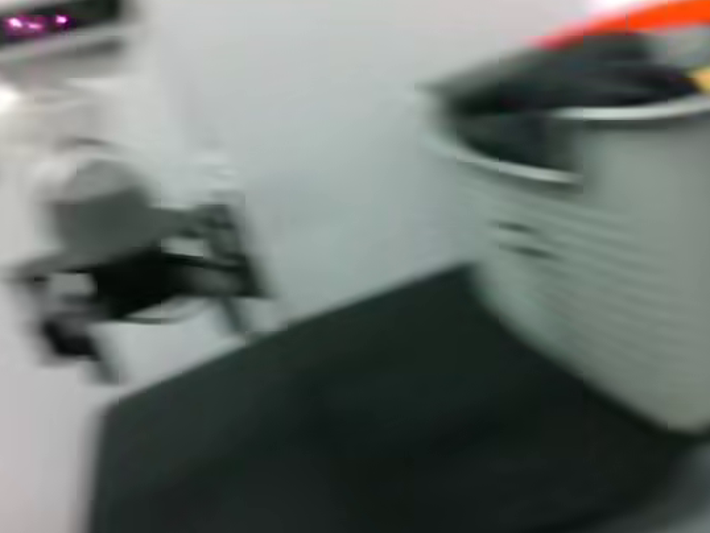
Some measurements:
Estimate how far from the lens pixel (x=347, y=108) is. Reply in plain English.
Around 0.783 m.
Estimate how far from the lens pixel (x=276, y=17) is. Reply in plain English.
Around 0.739 m.
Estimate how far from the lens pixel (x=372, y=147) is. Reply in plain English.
Around 0.802 m.
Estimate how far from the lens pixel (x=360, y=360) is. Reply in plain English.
Around 0.700 m.
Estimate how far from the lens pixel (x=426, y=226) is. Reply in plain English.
Around 0.838 m.
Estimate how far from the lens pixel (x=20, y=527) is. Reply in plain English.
Around 0.814 m.
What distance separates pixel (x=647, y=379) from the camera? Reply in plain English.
That's 0.471 m.
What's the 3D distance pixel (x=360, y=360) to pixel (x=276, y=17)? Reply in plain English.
~0.324 m
